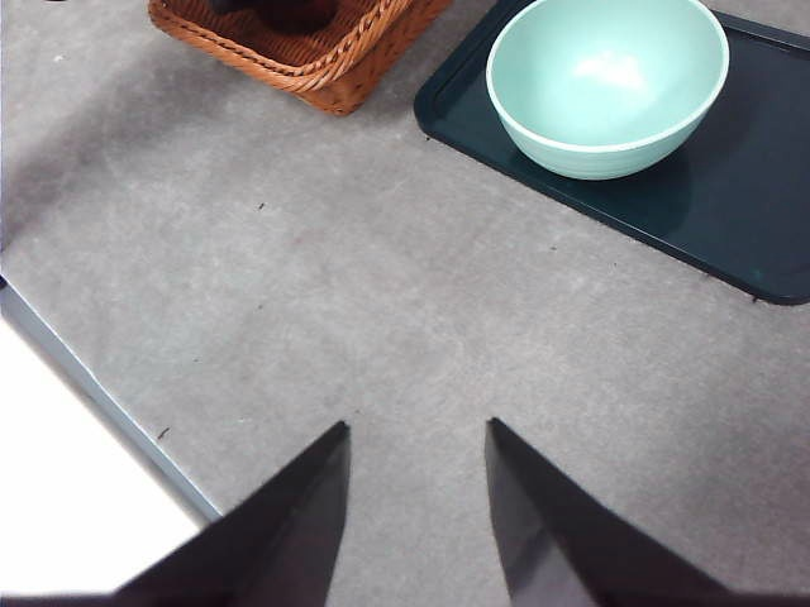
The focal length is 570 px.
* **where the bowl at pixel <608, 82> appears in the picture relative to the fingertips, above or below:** above
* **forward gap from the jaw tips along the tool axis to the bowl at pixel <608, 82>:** 28cm
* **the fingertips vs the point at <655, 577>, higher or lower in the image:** higher
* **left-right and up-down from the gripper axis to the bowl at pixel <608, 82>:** 12cm to the right, then 7cm up
